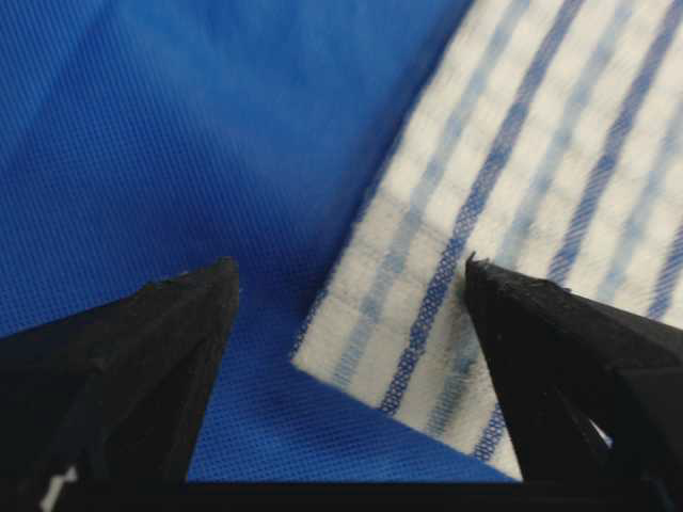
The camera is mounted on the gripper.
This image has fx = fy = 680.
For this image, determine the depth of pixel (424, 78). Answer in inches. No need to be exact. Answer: Estimated at 7 inches.
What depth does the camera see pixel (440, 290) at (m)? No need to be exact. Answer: Close to 0.17 metres.
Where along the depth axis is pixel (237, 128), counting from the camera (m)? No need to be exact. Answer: Approximately 0.17 metres.
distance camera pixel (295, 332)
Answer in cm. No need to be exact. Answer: Looks like 17 centimetres.
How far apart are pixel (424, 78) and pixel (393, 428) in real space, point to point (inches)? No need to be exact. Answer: About 4 inches.
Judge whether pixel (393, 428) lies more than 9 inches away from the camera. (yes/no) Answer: No
